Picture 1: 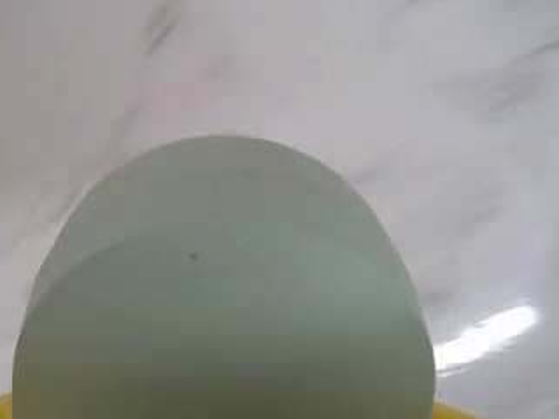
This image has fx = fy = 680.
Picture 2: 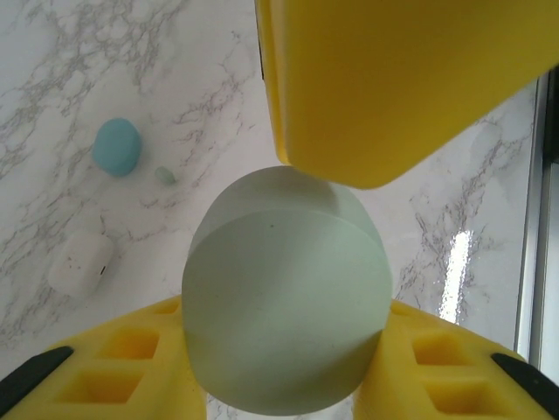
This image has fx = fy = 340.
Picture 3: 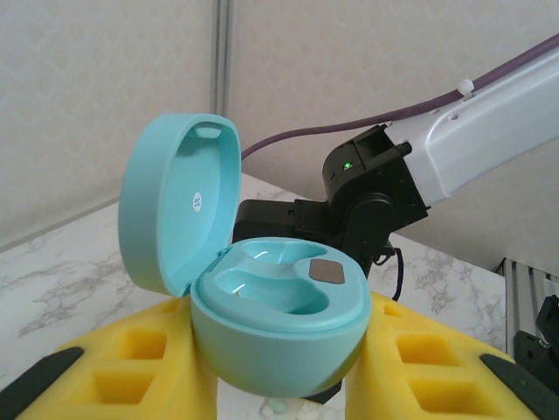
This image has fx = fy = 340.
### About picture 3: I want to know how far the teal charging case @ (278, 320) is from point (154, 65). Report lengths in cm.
72.8 cm

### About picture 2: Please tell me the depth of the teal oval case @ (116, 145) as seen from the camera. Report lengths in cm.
34.3 cm

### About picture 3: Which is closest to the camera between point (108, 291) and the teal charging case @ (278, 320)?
the teal charging case @ (278, 320)

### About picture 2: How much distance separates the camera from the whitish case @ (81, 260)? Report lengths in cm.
30.5 cm

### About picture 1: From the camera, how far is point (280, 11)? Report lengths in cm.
21.0 cm

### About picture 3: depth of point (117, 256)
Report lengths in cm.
54.6 cm

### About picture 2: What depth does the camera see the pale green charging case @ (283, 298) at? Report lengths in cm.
6.1 cm

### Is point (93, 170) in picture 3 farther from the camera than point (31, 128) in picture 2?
yes

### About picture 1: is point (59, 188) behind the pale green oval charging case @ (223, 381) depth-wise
yes

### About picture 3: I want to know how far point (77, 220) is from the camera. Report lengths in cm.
60.7 cm

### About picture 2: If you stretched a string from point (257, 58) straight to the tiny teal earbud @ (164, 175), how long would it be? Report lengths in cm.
18.2 cm

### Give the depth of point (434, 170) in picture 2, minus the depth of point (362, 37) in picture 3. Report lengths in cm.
-31.4 cm

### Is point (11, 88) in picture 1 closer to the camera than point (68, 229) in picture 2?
yes

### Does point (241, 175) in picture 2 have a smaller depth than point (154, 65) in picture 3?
yes

